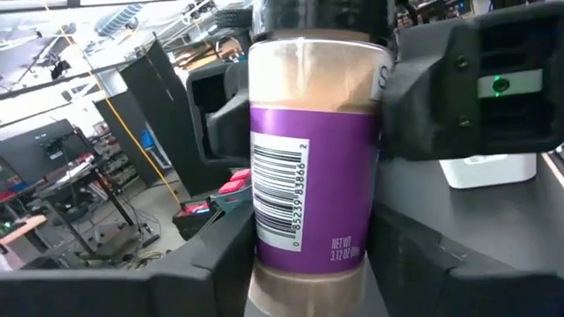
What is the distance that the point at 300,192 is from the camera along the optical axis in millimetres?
80

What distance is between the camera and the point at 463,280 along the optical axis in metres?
0.054

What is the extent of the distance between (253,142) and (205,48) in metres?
5.568

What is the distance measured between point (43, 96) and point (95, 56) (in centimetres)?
99.1

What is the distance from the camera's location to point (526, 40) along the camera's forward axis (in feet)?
0.312

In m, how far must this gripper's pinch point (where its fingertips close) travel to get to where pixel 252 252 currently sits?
0.029

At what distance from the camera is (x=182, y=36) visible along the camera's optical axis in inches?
192.56

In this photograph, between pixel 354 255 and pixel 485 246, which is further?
pixel 485 246

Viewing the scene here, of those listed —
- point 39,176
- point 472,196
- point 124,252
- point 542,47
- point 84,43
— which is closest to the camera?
point 542,47

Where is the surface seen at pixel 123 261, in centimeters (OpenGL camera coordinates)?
(-168.6, -105.9, -296.6)

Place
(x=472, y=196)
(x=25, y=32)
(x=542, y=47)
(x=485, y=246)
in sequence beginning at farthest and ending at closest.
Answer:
(x=25, y=32)
(x=472, y=196)
(x=485, y=246)
(x=542, y=47)

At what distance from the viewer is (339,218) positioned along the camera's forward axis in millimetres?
82

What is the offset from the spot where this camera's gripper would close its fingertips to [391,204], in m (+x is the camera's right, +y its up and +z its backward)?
(0.193, -0.064, -0.431)

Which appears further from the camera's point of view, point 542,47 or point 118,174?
point 118,174

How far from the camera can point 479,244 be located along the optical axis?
370mm

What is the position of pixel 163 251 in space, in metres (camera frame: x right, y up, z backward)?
(-1.190, -0.888, -2.789)

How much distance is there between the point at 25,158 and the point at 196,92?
334.6 centimetres

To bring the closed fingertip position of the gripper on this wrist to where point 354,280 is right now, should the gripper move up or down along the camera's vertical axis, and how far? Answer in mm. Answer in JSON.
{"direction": "down", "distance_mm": 19}

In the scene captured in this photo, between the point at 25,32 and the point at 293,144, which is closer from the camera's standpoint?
the point at 293,144

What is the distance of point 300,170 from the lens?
7.9cm

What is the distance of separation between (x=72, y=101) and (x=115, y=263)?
3.131 meters

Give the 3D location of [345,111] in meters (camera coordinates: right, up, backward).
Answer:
(0.016, 0.013, -0.076)

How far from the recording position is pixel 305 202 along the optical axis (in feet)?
0.262

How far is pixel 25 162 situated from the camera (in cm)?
257.3

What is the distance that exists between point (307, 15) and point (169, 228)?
348.6 cm

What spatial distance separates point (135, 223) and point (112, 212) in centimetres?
69.4

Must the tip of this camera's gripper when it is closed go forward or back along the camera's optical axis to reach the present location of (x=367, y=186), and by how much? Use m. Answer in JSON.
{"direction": "back", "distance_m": 0.024}
